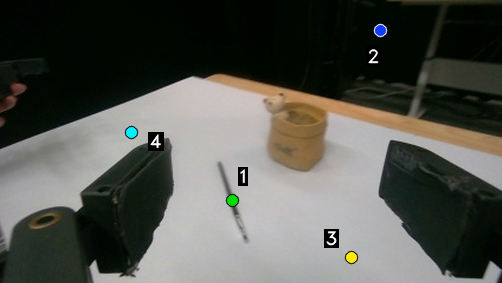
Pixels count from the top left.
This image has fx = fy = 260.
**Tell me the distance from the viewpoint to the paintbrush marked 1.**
13.0 in.

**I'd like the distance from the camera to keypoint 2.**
77.9 in.

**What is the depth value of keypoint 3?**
10.0 in.

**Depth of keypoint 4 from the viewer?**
19.9 in.

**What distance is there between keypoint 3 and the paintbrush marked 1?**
5.9 in.

